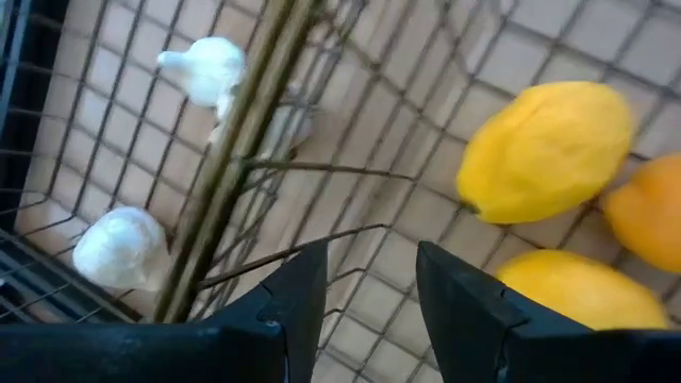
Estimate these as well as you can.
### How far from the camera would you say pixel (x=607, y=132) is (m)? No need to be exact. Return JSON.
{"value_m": 0.12}

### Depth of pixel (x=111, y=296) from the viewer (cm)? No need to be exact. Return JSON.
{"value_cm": 25}

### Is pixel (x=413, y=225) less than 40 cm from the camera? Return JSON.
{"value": true}

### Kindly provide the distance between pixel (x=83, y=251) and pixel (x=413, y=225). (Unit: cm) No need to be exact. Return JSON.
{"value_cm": 18}

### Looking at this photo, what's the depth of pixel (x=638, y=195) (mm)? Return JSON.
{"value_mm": 127}

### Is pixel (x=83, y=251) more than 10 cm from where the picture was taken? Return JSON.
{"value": true}

